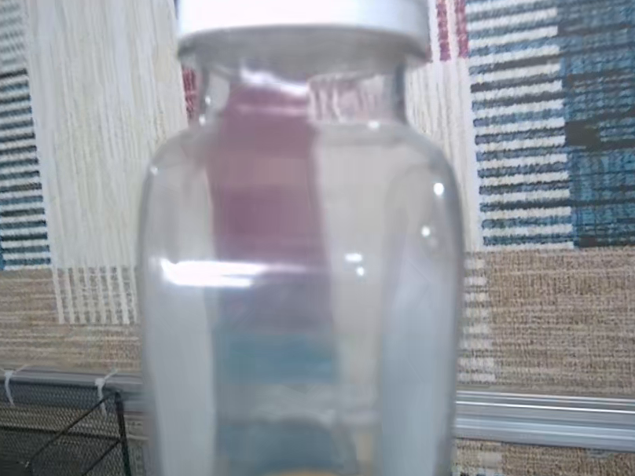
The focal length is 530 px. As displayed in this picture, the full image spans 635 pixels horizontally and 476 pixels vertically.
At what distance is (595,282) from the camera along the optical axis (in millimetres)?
446

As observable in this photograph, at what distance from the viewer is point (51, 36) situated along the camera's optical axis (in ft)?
1.81

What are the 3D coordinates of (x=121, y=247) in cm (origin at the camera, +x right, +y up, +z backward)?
(-21.4, -0.7, -57.5)

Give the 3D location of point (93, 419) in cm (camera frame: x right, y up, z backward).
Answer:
(-24.0, -17.6, -58.1)

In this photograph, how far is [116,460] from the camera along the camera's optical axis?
613mm

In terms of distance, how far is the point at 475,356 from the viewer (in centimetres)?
48.8

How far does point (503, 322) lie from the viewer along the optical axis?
0.47 metres

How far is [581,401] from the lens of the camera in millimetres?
454

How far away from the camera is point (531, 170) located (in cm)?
44.1

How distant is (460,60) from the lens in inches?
17.20

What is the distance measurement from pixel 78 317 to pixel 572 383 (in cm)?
50.7

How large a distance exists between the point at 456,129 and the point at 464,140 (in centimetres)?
1.1

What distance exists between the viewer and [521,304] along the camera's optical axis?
0.47m

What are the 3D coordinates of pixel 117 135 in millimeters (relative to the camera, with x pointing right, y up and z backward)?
(-213, 103, -549)
